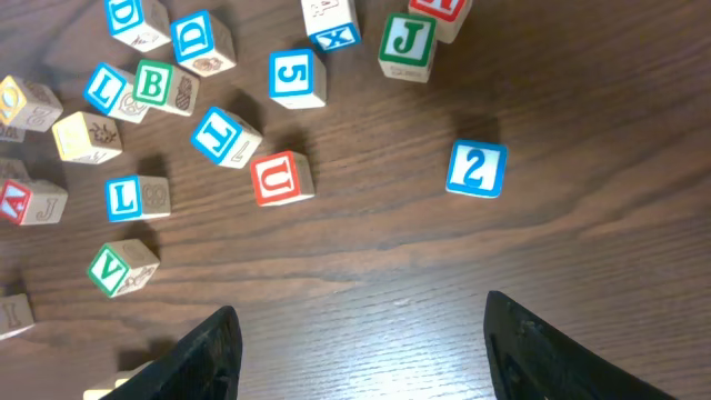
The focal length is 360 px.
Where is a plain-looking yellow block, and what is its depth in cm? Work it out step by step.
Position in the image: (87, 139)
Edge pixels: (80, 112), (94, 164)
Size in the image = √((94 − 80)² + (164 − 112)²) = 54 px
Actual size ≈ 4.3 cm
Distance from the camera = focal length × actual size ÷ size in the image = 360 × 4.3 ÷ 54 = 28.7 cm
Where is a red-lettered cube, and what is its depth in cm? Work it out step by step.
Position in the image: (282, 181)
Edge pixels: (254, 185), (309, 172)
Size in the image = √((309 − 254)² + (185 − 172)²) = 57 px
Actual size ≈ 3.8 cm
Distance from the camera = focal length × actual size ÷ size in the image = 360 × 3.8 ÷ 57 = 24.0 cm
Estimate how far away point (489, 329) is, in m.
0.092
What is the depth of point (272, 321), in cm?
26.5
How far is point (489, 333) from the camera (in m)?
0.092
